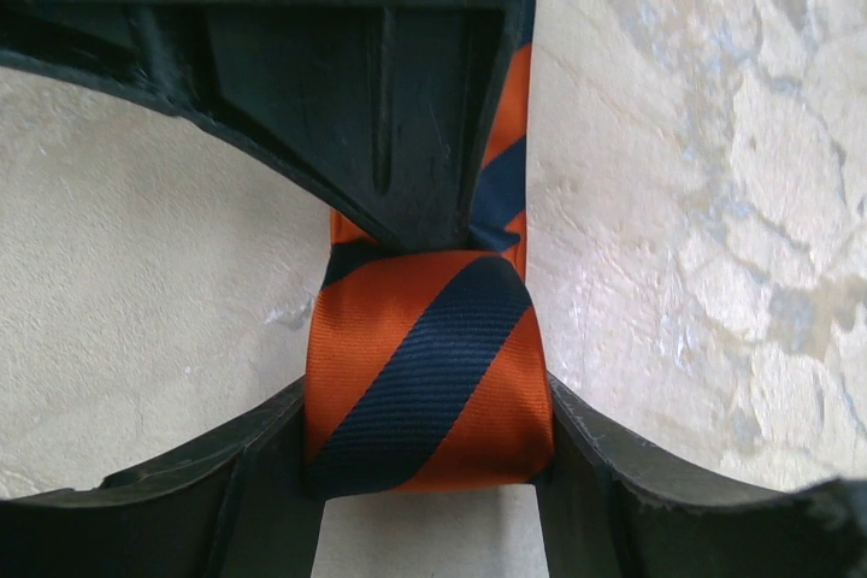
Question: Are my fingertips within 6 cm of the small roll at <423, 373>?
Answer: Yes.

